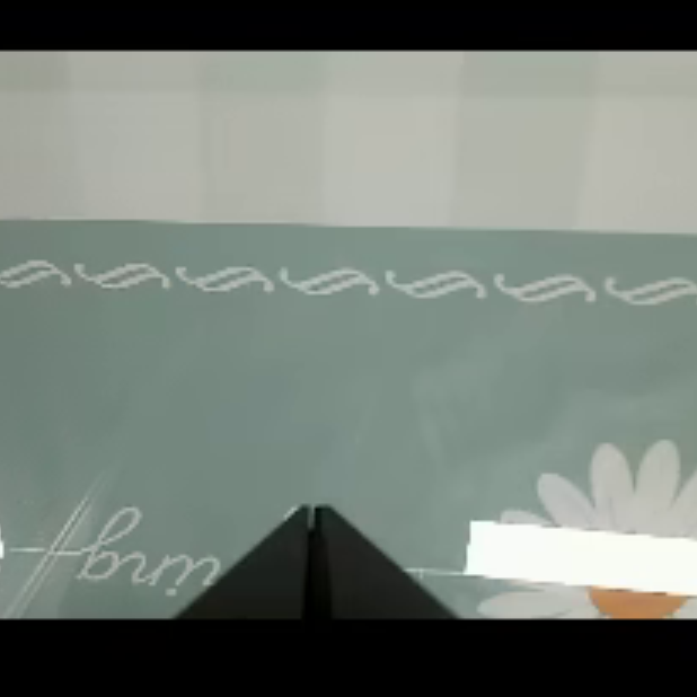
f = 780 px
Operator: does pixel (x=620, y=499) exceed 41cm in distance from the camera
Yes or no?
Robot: No
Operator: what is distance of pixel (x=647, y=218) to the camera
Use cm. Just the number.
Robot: 26.8
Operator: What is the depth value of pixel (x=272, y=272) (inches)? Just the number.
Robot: 11.0
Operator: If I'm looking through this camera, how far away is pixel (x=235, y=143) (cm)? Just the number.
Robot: 26.2
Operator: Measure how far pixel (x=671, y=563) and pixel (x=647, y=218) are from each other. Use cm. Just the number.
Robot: 14.2
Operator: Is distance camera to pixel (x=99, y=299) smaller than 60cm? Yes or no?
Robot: Yes
